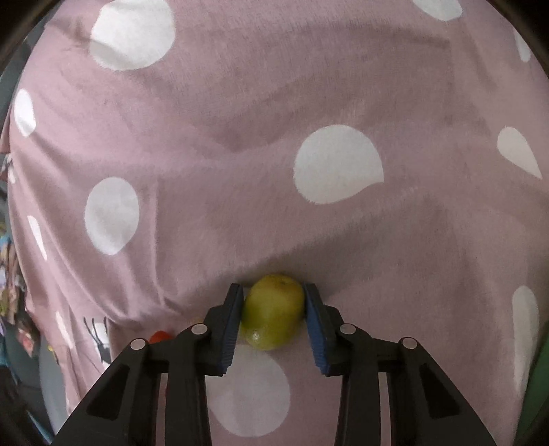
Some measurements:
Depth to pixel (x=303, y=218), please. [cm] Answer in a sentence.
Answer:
Its depth is about 12.6 cm.
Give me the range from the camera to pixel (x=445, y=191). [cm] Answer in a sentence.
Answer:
The camera is 9.4 cm from pixel (x=445, y=191).
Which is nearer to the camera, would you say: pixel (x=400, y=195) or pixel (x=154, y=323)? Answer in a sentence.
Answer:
I'd say pixel (x=400, y=195).
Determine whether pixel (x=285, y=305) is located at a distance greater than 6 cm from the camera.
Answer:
yep
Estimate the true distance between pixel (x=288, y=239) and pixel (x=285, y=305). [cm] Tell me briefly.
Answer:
Best guess: 3.6 cm.
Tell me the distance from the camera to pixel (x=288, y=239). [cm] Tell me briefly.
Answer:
Depth: 11.6 cm.
